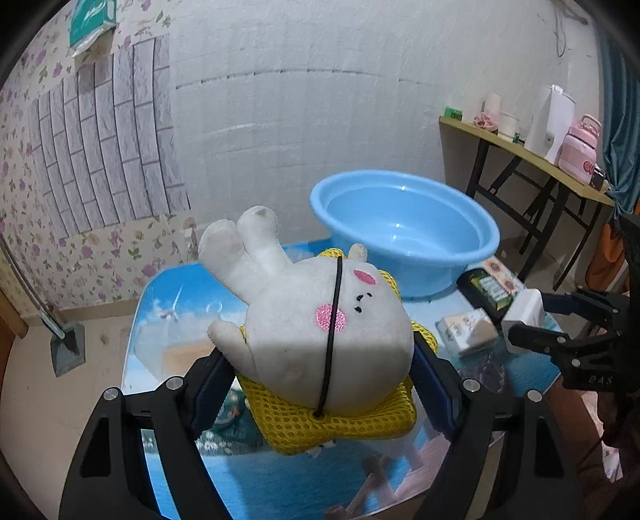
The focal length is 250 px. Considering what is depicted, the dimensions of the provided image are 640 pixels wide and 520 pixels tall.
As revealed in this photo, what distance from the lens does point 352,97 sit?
61.9 cm

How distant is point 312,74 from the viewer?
545mm

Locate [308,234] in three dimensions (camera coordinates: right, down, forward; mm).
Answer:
(-48, -123, 917)

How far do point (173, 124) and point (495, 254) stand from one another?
175.5 cm

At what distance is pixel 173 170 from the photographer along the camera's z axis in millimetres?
615

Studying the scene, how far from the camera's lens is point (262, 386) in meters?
0.091

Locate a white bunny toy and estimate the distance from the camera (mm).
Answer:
(320, 332), 81 mm

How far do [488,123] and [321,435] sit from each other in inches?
37.73

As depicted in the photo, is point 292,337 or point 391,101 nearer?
point 292,337

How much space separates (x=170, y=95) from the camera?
0.464 m

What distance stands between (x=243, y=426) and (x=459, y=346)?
8.71 inches

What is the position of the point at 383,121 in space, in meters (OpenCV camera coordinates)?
(0.205, -0.481, 0.692)

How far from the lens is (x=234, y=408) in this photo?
0.180 m

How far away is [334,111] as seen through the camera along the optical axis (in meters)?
0.639

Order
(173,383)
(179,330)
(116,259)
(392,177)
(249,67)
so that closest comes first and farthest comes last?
(173,383)
(179,330)
(392,177)
(249,67)
(116,259)

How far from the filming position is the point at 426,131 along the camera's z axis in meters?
0.740

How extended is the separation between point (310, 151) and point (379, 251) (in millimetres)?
611

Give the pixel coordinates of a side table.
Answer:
[520,148]

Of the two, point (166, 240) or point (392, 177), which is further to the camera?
point (166, 240)
